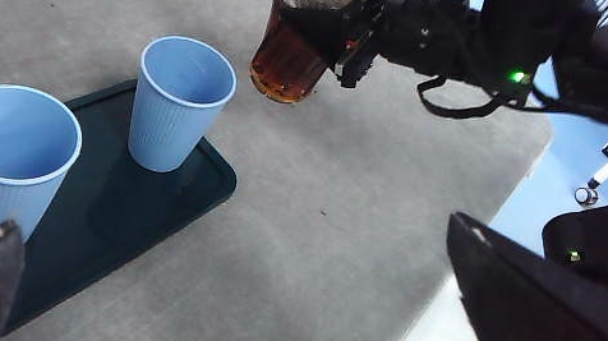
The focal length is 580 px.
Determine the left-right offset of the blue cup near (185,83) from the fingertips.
My estimate is 4.8 cm left.
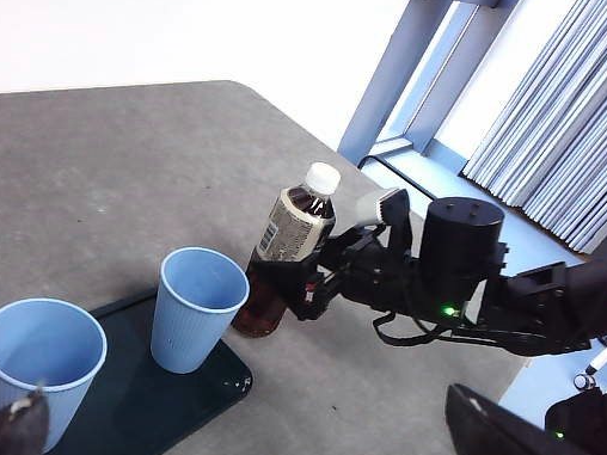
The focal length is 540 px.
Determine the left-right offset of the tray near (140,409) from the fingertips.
My estimate is 10.1 cm left.
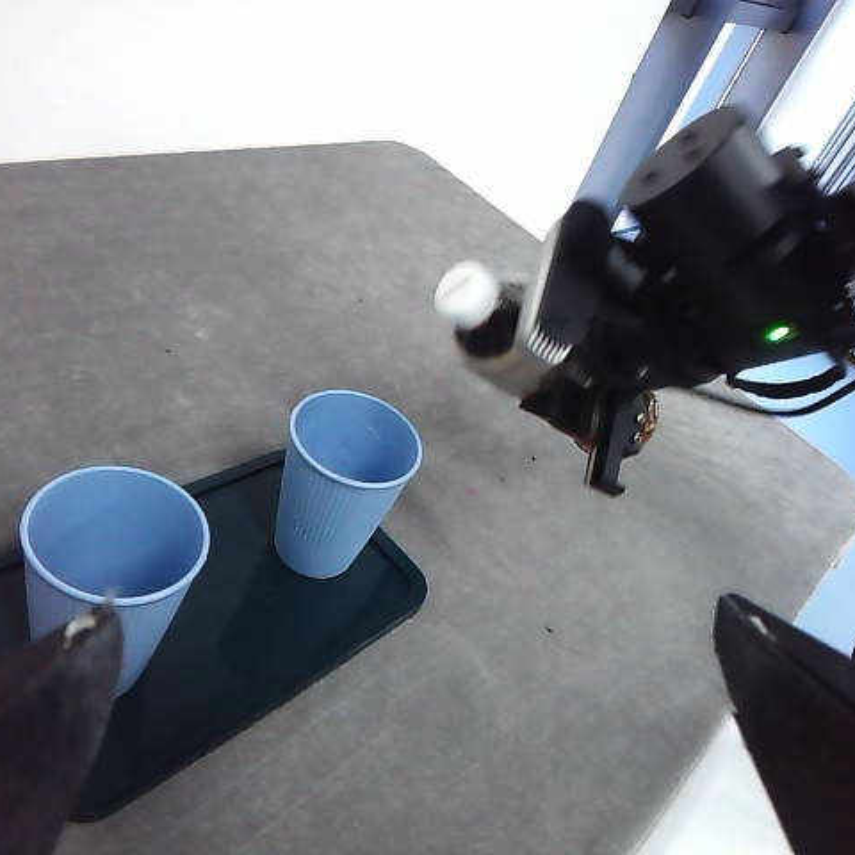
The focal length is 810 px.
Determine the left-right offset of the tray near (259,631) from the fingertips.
My estimate is 10.0 cm left.
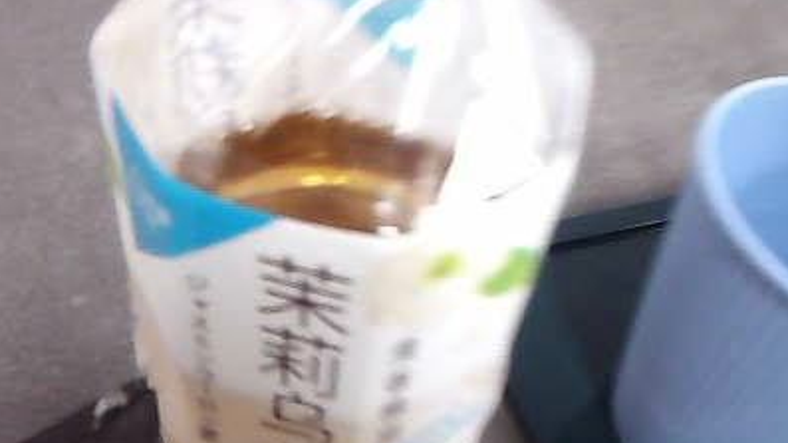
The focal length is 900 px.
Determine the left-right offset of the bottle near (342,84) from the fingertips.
My estimate is 1.8 cm left.
